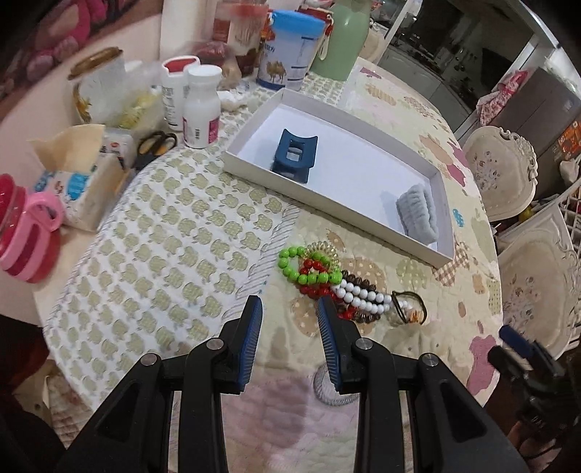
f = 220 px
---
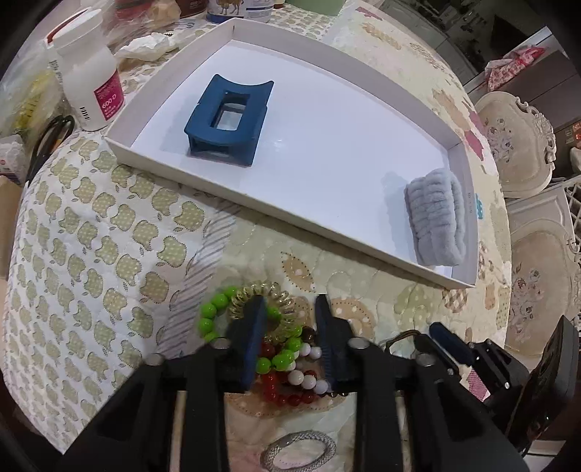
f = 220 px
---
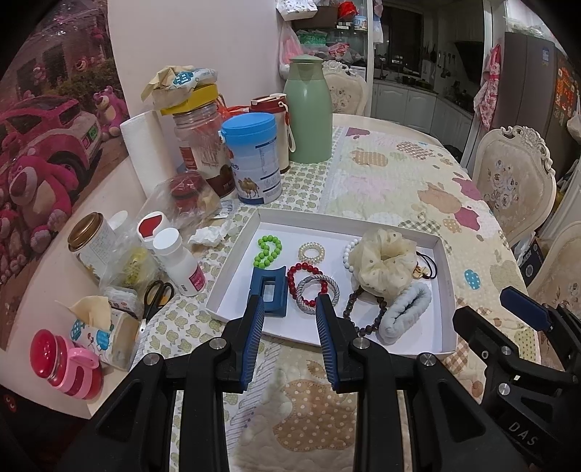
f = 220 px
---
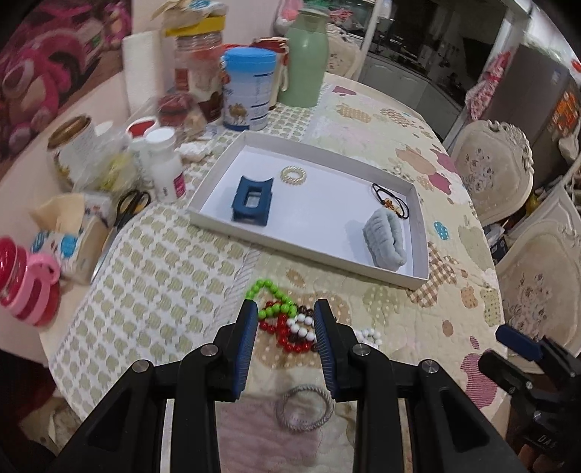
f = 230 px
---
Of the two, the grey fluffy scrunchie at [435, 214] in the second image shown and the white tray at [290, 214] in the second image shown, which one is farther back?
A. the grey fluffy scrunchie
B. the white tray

A. the grey fluffy scrunchie

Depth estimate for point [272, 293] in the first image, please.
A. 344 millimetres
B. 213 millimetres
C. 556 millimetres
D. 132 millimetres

B. 213 millimetres

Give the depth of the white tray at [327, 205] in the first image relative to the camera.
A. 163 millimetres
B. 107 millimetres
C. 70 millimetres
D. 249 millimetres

D. 249 millimetres

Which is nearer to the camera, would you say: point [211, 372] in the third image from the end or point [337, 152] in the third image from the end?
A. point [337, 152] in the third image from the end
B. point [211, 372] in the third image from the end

B. point [211, 372] in the third image from the end

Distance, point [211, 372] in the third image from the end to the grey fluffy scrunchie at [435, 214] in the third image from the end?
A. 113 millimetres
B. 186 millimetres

B. 186 millimetres

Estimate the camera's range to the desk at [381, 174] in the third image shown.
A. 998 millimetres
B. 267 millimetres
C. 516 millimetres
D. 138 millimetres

C. 516 millimetres

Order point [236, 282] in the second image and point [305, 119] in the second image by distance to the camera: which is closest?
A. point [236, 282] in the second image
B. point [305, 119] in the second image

A. point [236, 282] in the second image

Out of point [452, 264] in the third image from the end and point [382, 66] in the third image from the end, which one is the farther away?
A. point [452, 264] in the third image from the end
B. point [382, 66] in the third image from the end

B. point [382, 66] in the third image from the end

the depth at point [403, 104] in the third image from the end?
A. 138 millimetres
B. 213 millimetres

B. 213 millimetres

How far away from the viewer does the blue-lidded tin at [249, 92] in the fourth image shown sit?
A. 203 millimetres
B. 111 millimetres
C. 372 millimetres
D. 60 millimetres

C. 372 millimetres

